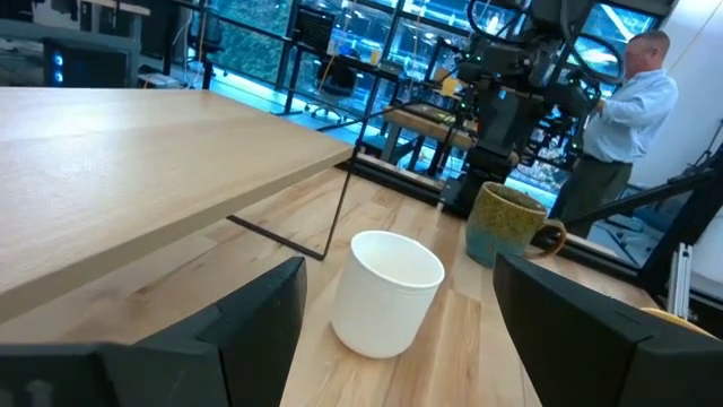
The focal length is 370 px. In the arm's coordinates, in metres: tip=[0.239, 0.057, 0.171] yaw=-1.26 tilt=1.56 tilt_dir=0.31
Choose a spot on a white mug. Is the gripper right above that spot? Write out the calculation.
White mug: pixel (388, 305)
Where the gripper would land: below the image
Gap right in the image: about 0.045 m
Gap up in the image: about 0.155 m
Image right, in the arm's axes = (cos(yaw), sin(yaw)) = (cos(-1.26), sin(-1.26)) = (0.306, -0.952)
Image up, in the arm's axes = (-sin(yaw), cos(yaw)) = (0.952, 0.306)
Move = gap right * image right + gap up * image up = 0.045 * (0.306, -0.952) + 0.155 * (0.952, 0.306) = (0.161, 0.005) m
Target = tip + move = (0.239, 0.057) + (0.161, 0.005) = (0.400, 0.062) m
Distance to move = sqrt(0.161^2 + 0.005^2) = 0.161 m
Lined up (within 0.02 m)? 0.161 >= 0.02, so no
